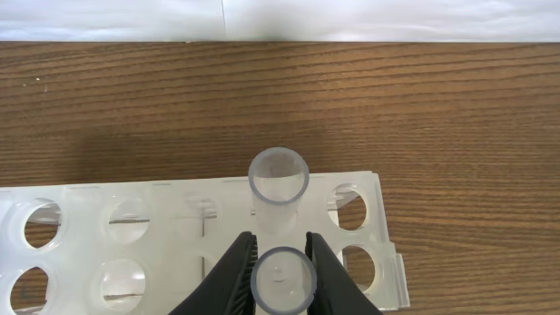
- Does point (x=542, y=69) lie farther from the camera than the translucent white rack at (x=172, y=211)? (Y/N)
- Y
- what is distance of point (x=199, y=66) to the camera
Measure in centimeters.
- It's about 24.3 centimeters away.
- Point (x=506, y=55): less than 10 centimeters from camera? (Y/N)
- N
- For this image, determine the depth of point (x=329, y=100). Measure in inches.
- The camera is 9.6 inches from point (x=329, y=100).
